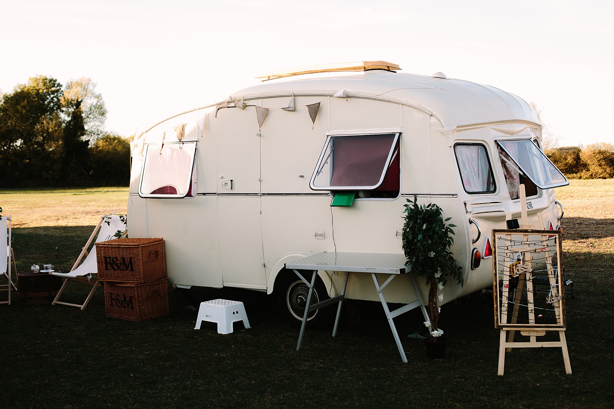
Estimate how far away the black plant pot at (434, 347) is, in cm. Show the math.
Endpoints: (433, 337), (433, 359)
Physical span ≈ 19.0 cm
Apparent span = 359 - 337 = 22 px
Focal length ≈ 570 px
Depth = focal length * physical span / apparent span = 570 * 19.0 / 22 = 492.3 cm
